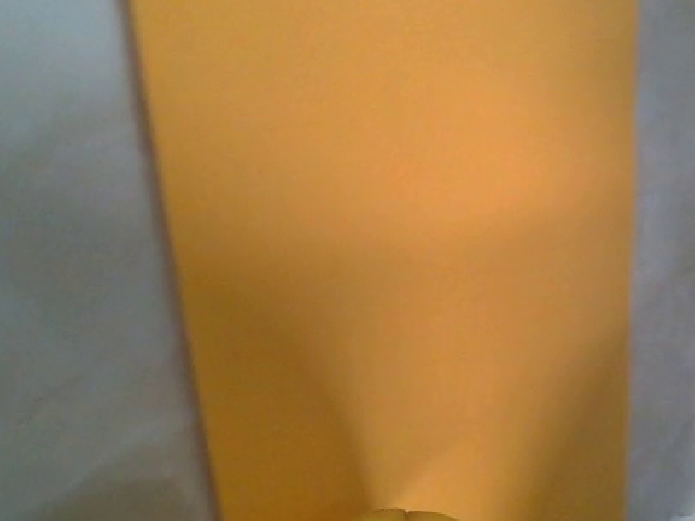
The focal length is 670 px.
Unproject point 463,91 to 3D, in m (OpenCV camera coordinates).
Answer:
(0.017, -0.025, 0.100)

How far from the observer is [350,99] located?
88 mm

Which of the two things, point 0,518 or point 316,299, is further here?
point 316,299

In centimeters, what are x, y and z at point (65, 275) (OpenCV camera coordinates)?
(-2.8, 0.2, 6.9)

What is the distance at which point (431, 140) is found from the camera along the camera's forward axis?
0.098m

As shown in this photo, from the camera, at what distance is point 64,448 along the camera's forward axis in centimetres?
7.1

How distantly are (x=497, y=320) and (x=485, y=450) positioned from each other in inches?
0.93

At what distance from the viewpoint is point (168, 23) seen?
0.238 feet

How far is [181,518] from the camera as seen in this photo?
3.16 inches

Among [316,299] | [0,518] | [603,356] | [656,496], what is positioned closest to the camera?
[0,518]

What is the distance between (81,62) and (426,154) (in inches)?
1.87

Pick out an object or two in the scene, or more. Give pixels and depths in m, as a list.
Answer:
- sheet [395, 210]: 0.095 m

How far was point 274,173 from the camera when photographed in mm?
82

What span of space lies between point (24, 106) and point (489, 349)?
0.254ft

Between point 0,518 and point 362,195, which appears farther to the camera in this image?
point 362,195

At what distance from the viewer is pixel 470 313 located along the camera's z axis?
0.108m

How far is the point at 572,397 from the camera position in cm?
13.1
